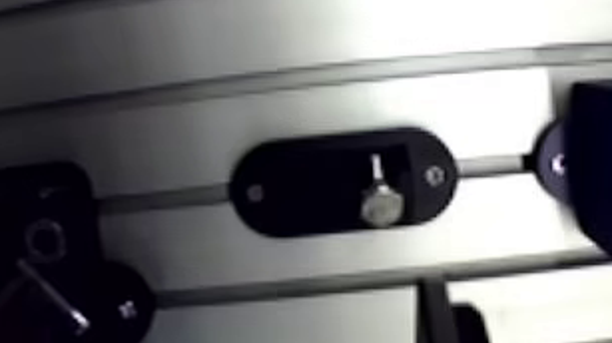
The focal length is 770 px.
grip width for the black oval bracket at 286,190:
42mm.
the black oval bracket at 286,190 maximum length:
104mm.
